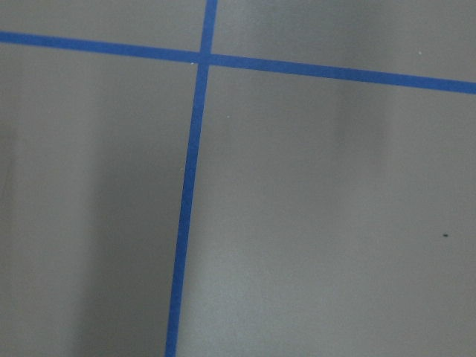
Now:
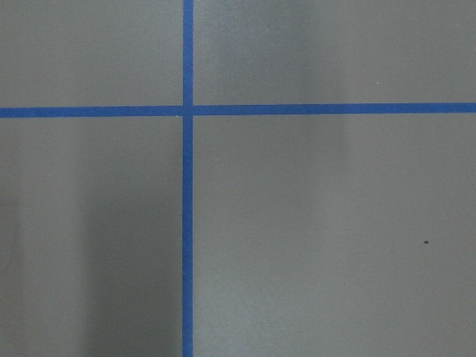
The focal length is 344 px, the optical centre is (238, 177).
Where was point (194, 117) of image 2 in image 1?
[210, 66]
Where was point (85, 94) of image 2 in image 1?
[95, 26]
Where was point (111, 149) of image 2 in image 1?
[117, 91]
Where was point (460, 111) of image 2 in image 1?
out of view
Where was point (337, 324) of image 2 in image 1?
[335, 311]
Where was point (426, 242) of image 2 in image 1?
[445, 235]
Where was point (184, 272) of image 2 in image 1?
[179, 233]
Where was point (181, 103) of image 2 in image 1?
[198, 49]
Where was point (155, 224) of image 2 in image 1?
[154, 178]
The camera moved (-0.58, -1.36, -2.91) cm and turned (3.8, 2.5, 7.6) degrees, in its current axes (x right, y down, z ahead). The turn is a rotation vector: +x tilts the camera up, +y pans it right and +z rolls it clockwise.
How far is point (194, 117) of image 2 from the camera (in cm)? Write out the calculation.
Match in image 1: (210, 66)
Lens distortion: small
Corrected for the turn = (210, 66) rotated by (-3.8, -2.5, -7.6) degrees = (183, 96)
Disparity in y = 96 − 117 = -21 px
Pixels from centre = 96 − 177 = -81 px
Depth = (focal length × move down − pixels from centre × move ahead) ÷ disparity = (344 × (-1.36) − (-81) × (-2.91)) ÷ (-21) = (-467.84 − 235.71) ÷ (-21) = -703.55 ÷ (-21) = 33.5 cm
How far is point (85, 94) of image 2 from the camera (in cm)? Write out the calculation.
Match in image 1: (95, 26)
Lens distortion: small
Corrected for the turn = (95, 26) rotated by (-3.8, -2.5, -7.6) degrees = (64, 71)
Disparity in y = 71 − 94 = -23 px
Pixels from centre = 71 − 177 = -106 px
Depth = (focal length × move down − pixels from centre × move ahead) ÷ disparity = (344 × (-1.36) − (-106) × (-2.91)) ÷ (-23) = (-467.84 − 308.46) ÷ (-23) = -776.3 ÷ (-23) = 33.8 cm
